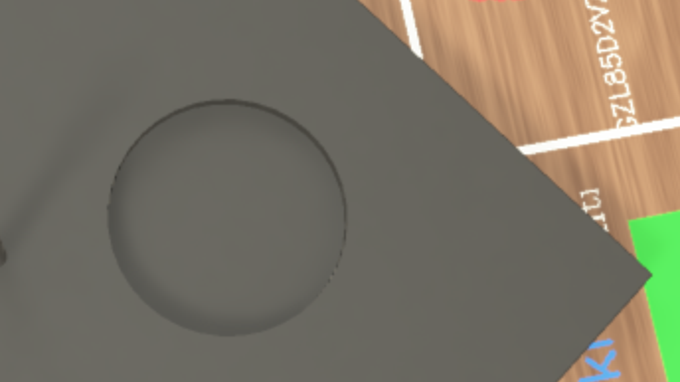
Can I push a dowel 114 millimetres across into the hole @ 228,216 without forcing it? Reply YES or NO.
NO
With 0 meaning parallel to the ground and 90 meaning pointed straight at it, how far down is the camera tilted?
approximately 77°
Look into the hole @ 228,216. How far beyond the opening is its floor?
approximately 5 millimetres
